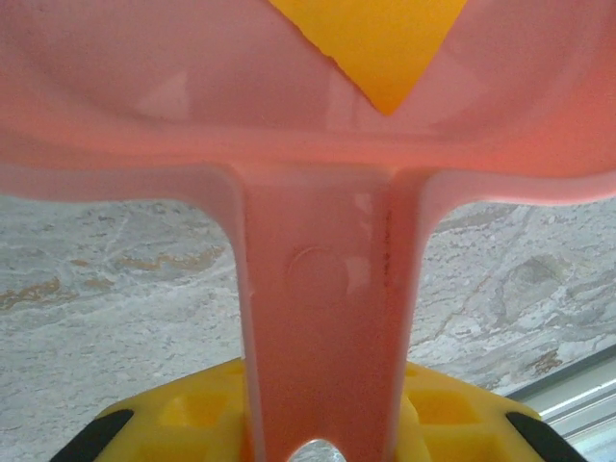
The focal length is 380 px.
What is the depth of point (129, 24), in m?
0.077
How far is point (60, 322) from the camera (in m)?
0.132
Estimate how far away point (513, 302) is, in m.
0.162
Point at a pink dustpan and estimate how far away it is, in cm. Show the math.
Location: (204, 103)
Edges: (308, 42), (308, 439)
Apparent size = 439 - 42 = 397 px
Real size ≈ 7.9 cm
Depth = focal length × real size / apparent size = 380 × 7.9 / 397 = 7.6 cm
